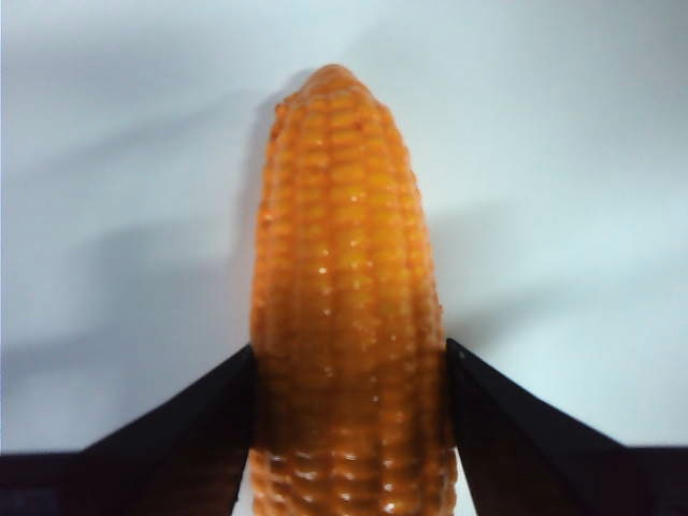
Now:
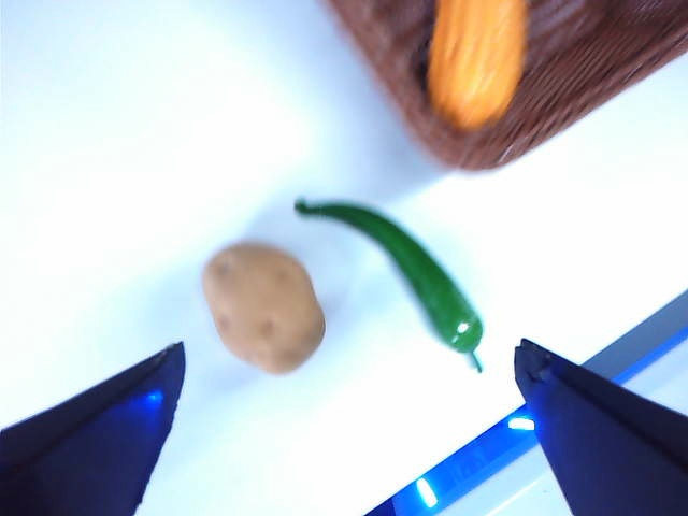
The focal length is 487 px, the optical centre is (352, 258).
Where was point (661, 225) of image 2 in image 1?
out of view
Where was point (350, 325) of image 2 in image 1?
out of view
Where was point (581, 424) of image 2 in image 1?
on the gripper
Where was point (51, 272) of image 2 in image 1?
out of view
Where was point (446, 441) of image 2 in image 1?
out of view
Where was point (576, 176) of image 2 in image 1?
out of view
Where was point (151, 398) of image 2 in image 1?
on the gripper
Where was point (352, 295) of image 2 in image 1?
out of view
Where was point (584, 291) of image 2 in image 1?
out of view
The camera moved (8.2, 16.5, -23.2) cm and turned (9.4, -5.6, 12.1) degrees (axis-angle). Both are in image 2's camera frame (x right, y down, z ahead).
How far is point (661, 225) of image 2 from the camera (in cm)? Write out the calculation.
In image 1: out of view, so can't triangulate
Depth ≈ 37.4 cm
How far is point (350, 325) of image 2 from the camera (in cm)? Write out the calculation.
In image 1: out of view, so can't triangulate
Depth ≈ 35.2 cm
